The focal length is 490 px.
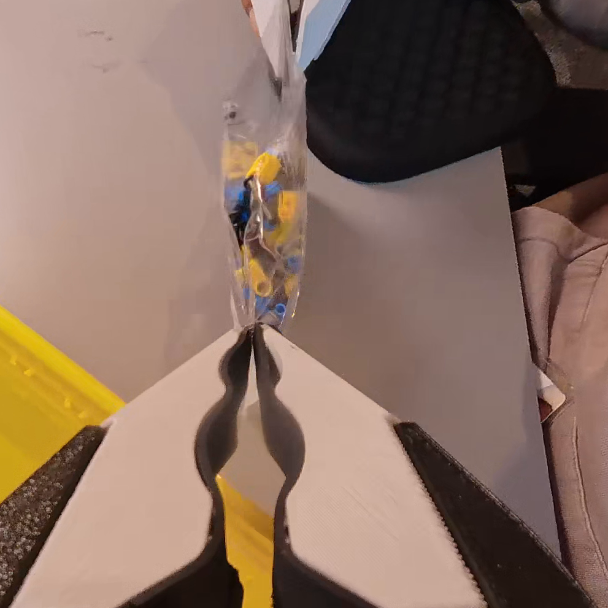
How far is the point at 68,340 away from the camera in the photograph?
0.238 metres

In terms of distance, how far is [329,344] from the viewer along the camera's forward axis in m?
0.270

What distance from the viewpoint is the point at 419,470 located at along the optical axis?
8.5 cm

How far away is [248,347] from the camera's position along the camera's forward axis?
131 millimetres

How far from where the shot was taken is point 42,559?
0.204 feet

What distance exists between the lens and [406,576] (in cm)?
6.5

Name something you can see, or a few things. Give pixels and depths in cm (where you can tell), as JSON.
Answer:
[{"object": "small clear plastic bag", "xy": [262, 209]}, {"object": "grey table", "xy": [30, 101], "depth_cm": 29.0}, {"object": "black chair seat", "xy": [425, 75], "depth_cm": 33.8}]

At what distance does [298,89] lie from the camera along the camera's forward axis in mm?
208
